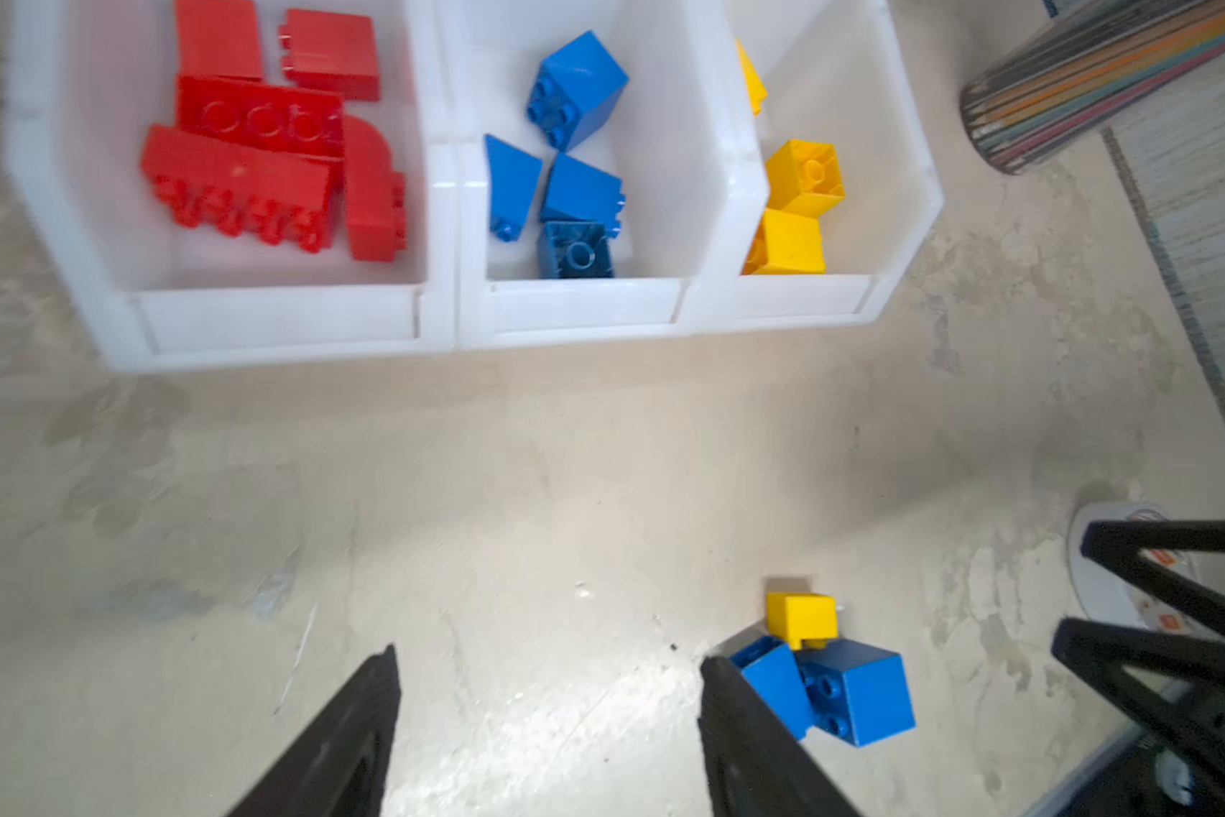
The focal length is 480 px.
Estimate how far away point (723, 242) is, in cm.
21.3
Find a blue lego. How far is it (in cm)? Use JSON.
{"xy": [582, 80], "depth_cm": 24.6}
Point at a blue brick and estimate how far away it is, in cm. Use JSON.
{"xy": [514, 170], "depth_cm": 24.3}
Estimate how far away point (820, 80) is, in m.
0.289
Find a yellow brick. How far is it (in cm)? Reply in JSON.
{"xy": [802, 616], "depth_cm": 24.6}
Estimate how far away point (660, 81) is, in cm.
23.7
